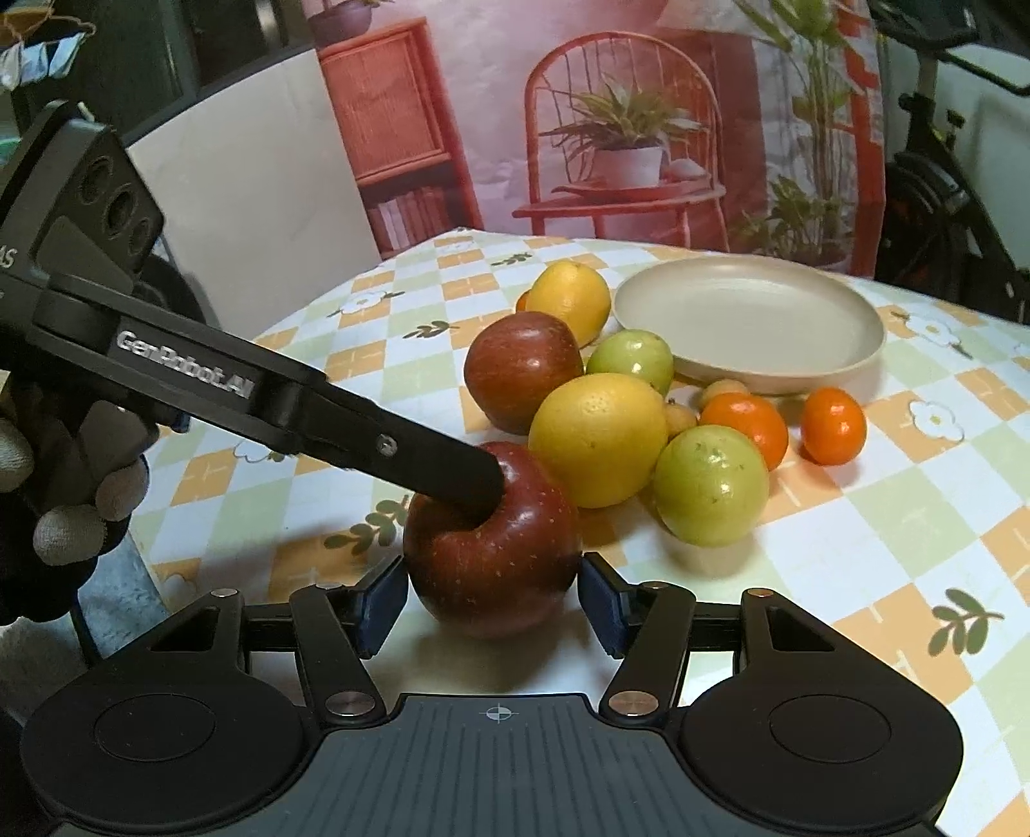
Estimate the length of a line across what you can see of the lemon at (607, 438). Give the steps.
Physical span ≈ 5.2 cm
Edge pixels: (563, 384), (645, 485)
Span in the image = √((645 − 563)² + (485 − 384)²) = 130 px
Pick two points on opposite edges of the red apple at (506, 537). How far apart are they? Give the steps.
Physical span ≈ 5.0 cm
Edge pixels: (422, 601), (562, 495)
Span in the image = √((562 − 422)² + (601 − 495)²) = 176 px
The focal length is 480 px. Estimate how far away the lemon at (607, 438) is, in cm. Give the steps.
Depth = focal length × physical span / span in the image = 480 × 5.2 / 130 = 19.2 cm
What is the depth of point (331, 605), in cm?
9.3
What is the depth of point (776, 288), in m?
0.323
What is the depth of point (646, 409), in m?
0.184
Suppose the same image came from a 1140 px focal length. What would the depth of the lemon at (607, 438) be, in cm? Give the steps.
Depth = focal length × physical span / span in the image = 1140 × 5.2 / 130 = 45.6 cm
